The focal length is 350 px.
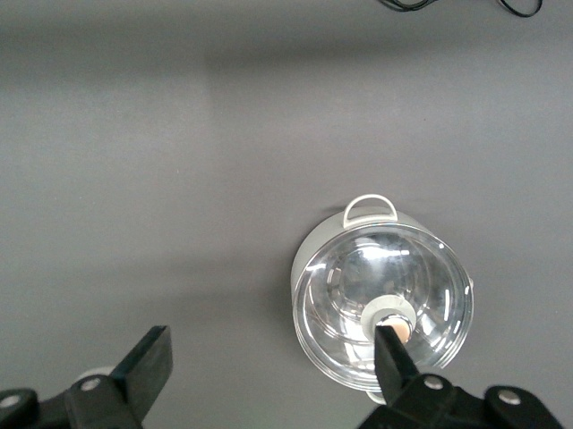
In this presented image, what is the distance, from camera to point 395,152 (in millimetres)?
554

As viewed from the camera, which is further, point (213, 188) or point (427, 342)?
point (213, 188)

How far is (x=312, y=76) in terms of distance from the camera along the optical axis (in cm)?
53.6

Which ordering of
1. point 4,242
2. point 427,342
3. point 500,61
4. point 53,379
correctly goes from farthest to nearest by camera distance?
1. point 53,379
2. point 4,242
3. point 500,61
4. point 427,342

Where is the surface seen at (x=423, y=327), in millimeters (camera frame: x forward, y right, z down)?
(519, 203, 168)

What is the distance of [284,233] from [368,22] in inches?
13.89

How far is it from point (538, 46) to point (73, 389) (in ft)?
2.255

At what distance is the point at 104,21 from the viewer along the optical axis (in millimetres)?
526

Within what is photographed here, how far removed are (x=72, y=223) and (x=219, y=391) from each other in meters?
0.395

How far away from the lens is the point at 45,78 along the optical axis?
540 millimetres

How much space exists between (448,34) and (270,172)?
0.344 m

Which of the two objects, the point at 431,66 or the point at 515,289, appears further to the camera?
the point at 515,289

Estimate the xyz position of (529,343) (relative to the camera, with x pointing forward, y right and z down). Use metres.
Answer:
(0.608, 0.426, 0.227)

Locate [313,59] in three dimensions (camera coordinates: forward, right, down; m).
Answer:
(0.531, 0.038, -0.241)

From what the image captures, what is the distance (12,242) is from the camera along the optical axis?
587 mm

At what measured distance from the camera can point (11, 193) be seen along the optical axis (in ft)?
1.878

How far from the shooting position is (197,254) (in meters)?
0.587

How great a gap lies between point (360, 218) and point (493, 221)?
0.270m

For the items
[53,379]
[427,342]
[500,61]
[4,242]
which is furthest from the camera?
[53,379]

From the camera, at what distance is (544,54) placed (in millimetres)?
526

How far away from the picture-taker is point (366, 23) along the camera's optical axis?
522 mm

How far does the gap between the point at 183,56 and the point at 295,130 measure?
8.20 inches

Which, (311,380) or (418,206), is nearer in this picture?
(418,206)
